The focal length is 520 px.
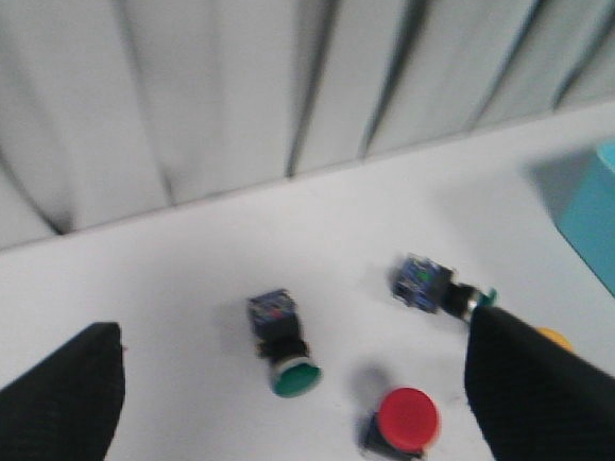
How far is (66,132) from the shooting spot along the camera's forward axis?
13.55 inches

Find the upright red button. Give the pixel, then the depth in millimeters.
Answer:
(404, 422), 316 millimeters

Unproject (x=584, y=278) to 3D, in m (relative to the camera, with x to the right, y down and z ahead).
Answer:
(0.247, 0.043, 0.469)

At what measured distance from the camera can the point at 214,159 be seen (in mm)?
440

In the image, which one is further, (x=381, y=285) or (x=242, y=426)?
(x=381, y=285)

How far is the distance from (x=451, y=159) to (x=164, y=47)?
1.074ft

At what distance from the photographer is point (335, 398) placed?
40.4 centimetres

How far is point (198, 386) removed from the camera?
401 millimetres

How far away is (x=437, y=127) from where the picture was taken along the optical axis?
1.743 ft

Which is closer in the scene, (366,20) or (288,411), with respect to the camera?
(366,20)

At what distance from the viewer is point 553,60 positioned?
1.637 feet

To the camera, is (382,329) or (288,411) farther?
(382,329)

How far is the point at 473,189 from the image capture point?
1.719 feet

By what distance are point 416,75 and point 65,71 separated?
0.884 ft

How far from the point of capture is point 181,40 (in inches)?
12.84

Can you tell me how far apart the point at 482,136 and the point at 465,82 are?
0.110 m

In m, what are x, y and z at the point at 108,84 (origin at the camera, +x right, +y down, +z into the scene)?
(-0.125, -0.092, 0.327)
